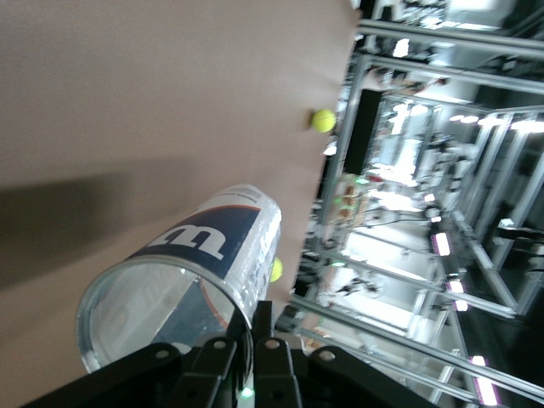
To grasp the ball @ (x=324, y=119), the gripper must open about 6.8 cm.
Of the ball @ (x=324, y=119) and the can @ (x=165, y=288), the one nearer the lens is the can.
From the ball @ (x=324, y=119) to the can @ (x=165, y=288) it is 82.0 cm.
